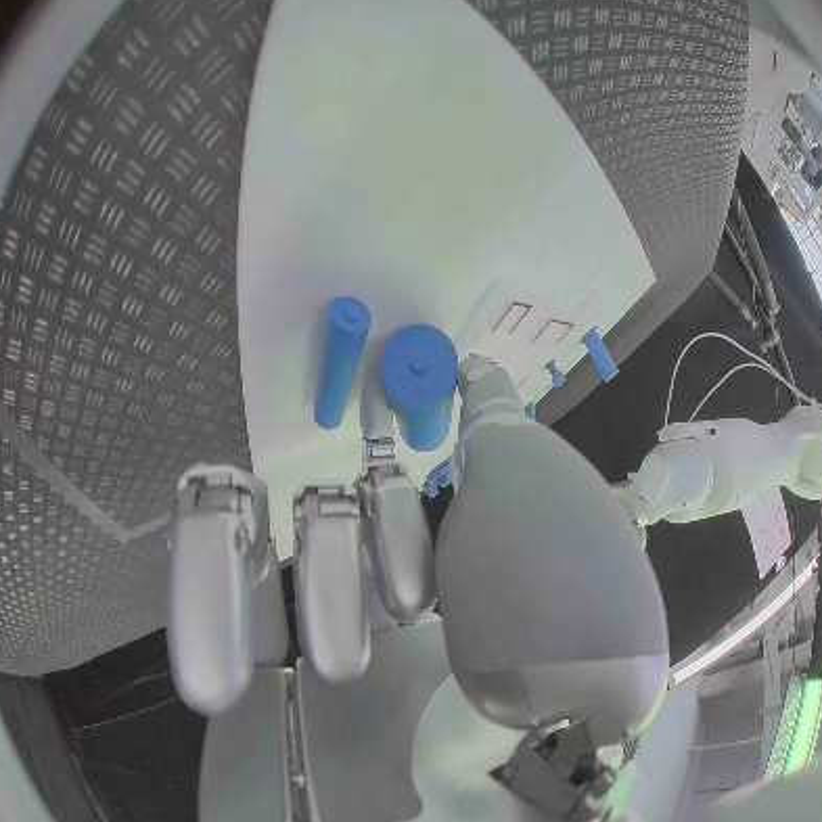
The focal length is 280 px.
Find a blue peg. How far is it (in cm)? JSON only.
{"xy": [344, 358], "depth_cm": 9.0}
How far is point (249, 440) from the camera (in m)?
0.11
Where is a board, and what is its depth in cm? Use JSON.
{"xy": [452, 143], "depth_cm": 6.3}
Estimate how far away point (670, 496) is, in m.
0.29
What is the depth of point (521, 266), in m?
0.13
